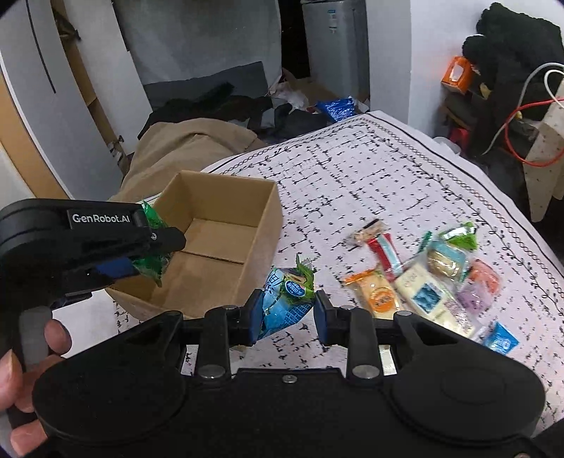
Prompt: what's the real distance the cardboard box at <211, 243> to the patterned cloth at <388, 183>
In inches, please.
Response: 12.1 inches

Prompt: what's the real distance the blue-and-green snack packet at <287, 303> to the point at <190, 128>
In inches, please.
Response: 33.9 inches

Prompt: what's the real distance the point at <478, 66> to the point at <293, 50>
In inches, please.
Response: 56.3 inches

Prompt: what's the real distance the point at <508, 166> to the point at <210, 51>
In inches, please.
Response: 72.2 inches

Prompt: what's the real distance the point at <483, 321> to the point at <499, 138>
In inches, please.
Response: 24.9 inches

